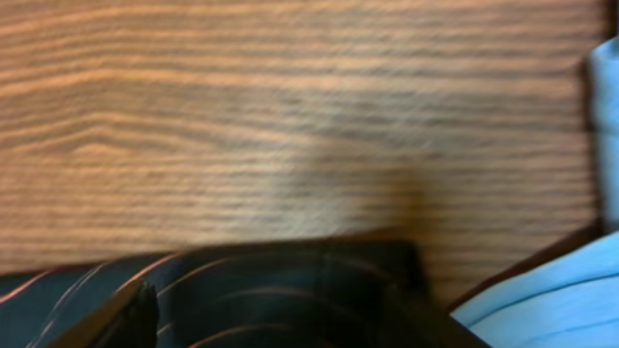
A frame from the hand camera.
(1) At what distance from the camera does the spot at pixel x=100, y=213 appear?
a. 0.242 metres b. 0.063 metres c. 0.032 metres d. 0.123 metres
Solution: d.
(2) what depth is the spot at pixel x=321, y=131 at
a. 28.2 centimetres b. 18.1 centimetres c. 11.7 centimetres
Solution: c.
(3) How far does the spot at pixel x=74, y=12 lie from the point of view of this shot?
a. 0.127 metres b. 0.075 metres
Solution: a.
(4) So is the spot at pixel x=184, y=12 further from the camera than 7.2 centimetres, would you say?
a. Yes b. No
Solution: a.
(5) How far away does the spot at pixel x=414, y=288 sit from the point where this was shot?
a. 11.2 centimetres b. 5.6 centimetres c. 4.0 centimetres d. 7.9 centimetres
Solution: a.
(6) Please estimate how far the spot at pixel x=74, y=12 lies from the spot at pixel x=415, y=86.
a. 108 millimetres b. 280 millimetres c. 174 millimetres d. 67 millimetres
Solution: a.
